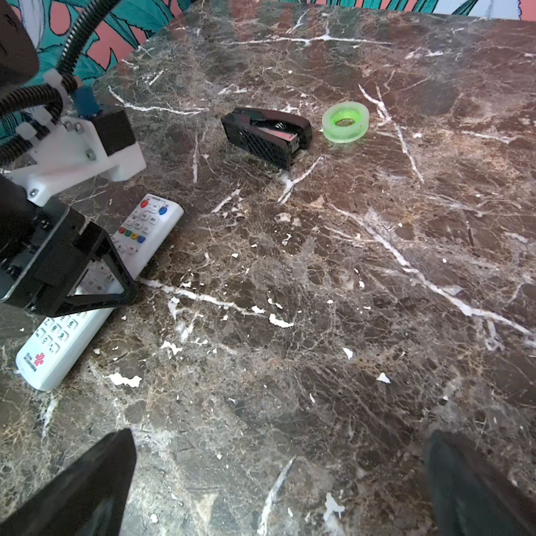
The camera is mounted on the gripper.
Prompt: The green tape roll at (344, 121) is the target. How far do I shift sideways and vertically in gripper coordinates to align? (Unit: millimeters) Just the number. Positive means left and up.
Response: (-80, 82)

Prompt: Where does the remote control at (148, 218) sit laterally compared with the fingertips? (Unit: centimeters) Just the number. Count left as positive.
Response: 12.3

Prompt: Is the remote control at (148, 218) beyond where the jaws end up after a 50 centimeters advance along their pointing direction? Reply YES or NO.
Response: NO

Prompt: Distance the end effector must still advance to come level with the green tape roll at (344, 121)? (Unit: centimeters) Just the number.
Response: 31.4

